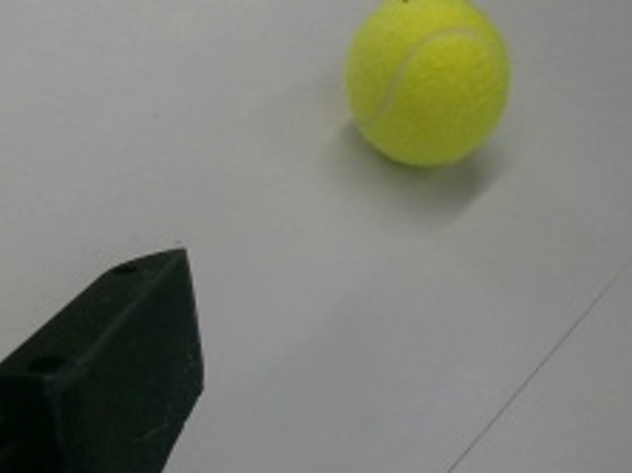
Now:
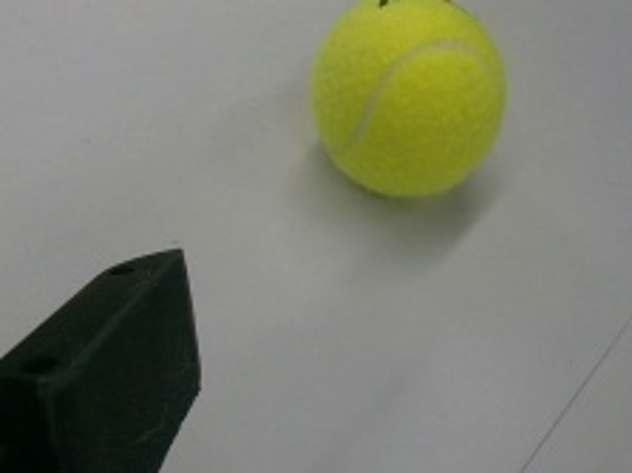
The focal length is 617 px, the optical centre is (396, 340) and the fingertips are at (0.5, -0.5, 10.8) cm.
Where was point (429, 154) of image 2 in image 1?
[443, 123]
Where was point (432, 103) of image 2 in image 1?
[446, 78]
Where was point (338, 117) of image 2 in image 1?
[368, 92]
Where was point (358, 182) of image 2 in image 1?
[383, 152]
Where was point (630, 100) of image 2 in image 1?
[624, 95]
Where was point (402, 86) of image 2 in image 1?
[422, 64]
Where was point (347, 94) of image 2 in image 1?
[375, 72]
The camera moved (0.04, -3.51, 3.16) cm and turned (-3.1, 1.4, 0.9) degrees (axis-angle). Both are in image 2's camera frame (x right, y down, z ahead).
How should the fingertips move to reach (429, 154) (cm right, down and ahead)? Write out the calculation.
Same point in image 1: (443, 123)
Lens distortion: small
Without the rotation = (443, 123) rotated by (3.1, -1.4, -0.9) degrees = (425, 84)
Parallax in y = 84 - 154 = -70 px
Pixels from centre = 84 - 340 = -256 px
Depth = (focal length * move down - pixels from centre * move ahead) / parallax = (617 * (-3.51) - (-256) * 3.16) / (-70) = (-2165.67 - (-808.96)) / (-70) = -1356.71 / (-70) = 19.4 cm
Right of the camera = (x - centre x) * depth / focal length = (429 - 396) * 19.4 / 617 = 1.0 cm
Down from the camera = (y - centre y) * depth / focal length = (154 - 340) * 19.4 / 617 = -5.8 cm
Offset = (right, down, depth) - fingertips = (1.0, -5.8, 19.4) - (0.5, -0.5, 10.8) = (0.5, -5.3, 8.6) cm
Between the fingers? no
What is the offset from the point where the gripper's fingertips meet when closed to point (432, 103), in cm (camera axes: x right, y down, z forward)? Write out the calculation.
Same point in image 1: (446, 78)
Lens distortion: small
Without the rotation = (446, 78) rotated by (3.1, -1.4, -0.9) degrees = (427, 37)
Parallax in y = 37 - 103 = -66 px
Pixels from centre = 37 - 340 = -303 px
Depth = (focal length * move down - pixels from centre * move ahead) / parallax = (617 * (-3.51) - (-303) * 3.16) / (-66) = (-2165.67 - (-957.48)) / (-66) = -1208.19 / (-66) = 18.3 cm
Right of the camera = (x - centre x) * depth / focal length = (432 - 396) * 18.3 / 617 = 1.1 cm
Down from the camera = (y - centre y) * depth / focal length = (103 - 340) * 18.3 / 617 = -7.0 cm
Offset = (right, down, depth) - fingertips = (1.1, -7.0, 18.3) - (0.5, -0.5, 10.8) = (0.6, -6.5, 7.5) cm
Between the fingers? no
